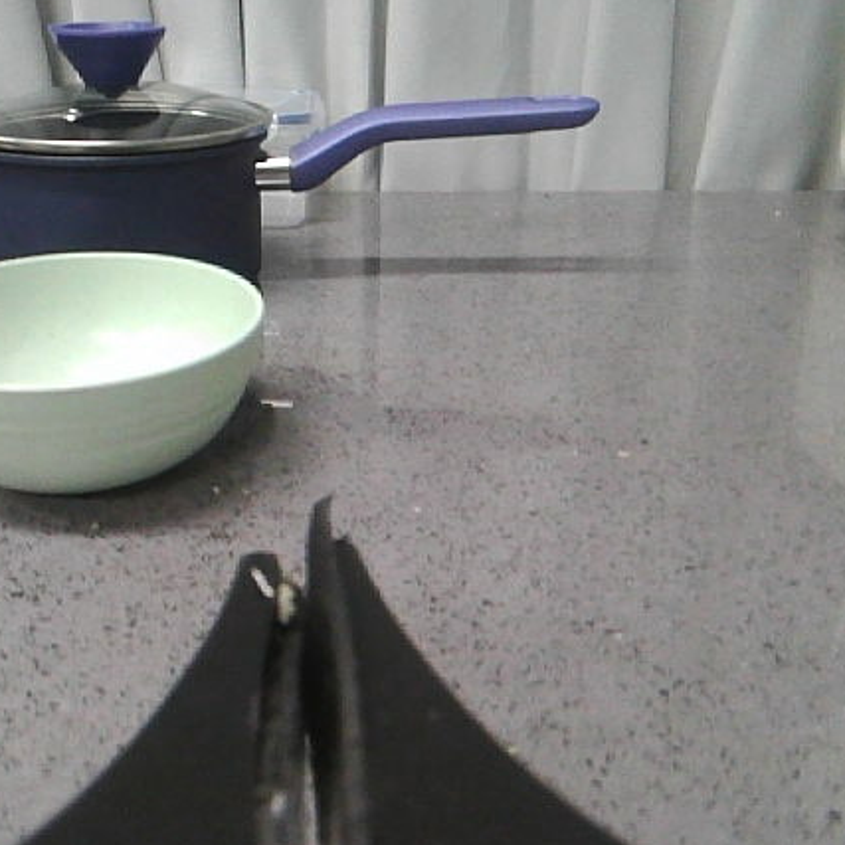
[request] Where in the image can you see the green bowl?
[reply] (64,367)
